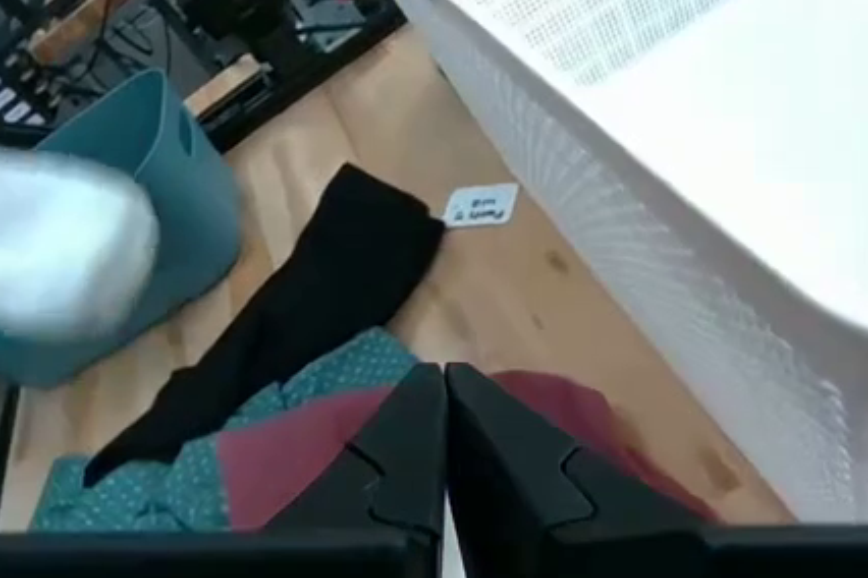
Which side of the image centre is crowded by the maroon cloth at (280, 452), right or left? -> Left
Suppose another picture is butted against this photo's left edge. Is the maroon cloth at (280, 452) nearer that shared border than the opposite edge? -> Yes
